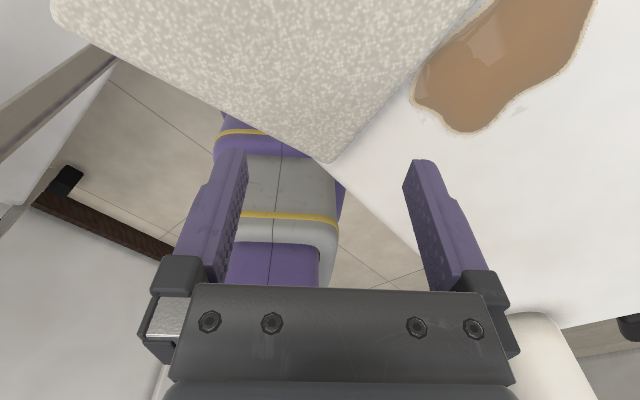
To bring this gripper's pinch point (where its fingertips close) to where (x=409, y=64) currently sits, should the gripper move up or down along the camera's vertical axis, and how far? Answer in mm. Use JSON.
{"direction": "up", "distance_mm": 54}

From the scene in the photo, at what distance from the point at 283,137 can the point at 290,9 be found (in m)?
0.068

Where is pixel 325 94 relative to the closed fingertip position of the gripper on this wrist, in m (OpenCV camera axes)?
(-0.001, -0.043, 0.031)

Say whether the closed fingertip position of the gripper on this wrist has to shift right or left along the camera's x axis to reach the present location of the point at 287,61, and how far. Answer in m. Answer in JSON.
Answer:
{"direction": "left", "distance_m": 0.020}

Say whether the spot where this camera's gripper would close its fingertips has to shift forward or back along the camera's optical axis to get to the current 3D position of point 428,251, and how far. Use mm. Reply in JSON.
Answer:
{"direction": "back", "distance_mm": 24}

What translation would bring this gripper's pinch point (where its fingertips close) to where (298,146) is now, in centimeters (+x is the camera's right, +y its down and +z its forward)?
(-1.7, -1.9, 5.6)

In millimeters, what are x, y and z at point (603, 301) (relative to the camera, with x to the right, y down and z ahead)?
(362, 130, 381)

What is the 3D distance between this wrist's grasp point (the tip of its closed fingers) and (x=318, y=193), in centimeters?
35.5

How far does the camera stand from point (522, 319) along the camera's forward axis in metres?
0.394

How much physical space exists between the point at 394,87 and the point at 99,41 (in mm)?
146

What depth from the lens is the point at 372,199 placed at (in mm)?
242

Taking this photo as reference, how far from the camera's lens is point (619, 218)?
0.854 feet

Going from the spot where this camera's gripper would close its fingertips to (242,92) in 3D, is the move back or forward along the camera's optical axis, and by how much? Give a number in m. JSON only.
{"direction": "forward", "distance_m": 0.030}

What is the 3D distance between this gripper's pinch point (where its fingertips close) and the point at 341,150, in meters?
0.062

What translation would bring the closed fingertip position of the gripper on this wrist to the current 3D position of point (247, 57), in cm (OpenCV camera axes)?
(-3.9, -5.6, 1.7)

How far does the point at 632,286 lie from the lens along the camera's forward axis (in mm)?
351

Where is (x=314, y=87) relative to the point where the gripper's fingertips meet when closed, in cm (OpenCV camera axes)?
(-0.7, -4.6, 2.8)

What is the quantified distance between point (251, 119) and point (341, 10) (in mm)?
73

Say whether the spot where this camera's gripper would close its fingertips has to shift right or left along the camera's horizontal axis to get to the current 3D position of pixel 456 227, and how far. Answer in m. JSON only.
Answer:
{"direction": "right", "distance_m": 0.042}

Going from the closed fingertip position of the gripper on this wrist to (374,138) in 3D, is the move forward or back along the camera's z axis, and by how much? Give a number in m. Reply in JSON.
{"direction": "forward", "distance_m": 0.069}
